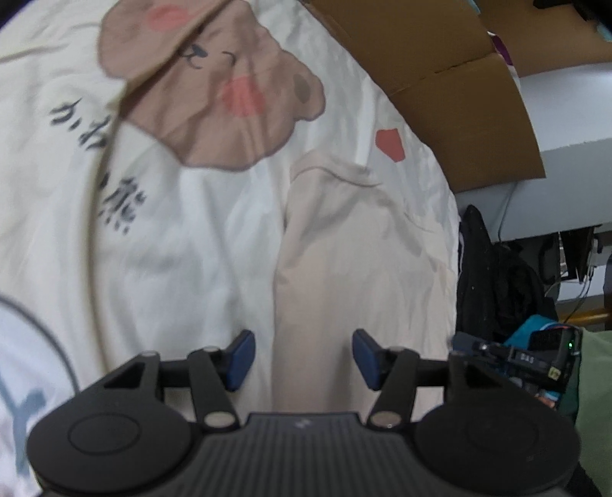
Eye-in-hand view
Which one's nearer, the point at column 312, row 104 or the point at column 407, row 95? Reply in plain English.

The point at column 312, row 104 is nearer.

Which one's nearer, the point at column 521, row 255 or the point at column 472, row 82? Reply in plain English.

The point at column 472, row 82 is nearer.

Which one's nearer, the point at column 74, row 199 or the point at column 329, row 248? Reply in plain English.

The point at column 74, row 199 is nearer.

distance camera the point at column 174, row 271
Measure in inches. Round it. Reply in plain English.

The point at column 174, row 271 sits about 5 in away.

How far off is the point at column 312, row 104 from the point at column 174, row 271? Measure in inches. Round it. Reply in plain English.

Around 8 in, point to point.

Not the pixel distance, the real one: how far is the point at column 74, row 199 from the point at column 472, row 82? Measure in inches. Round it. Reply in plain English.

About 19 in, straight-line.

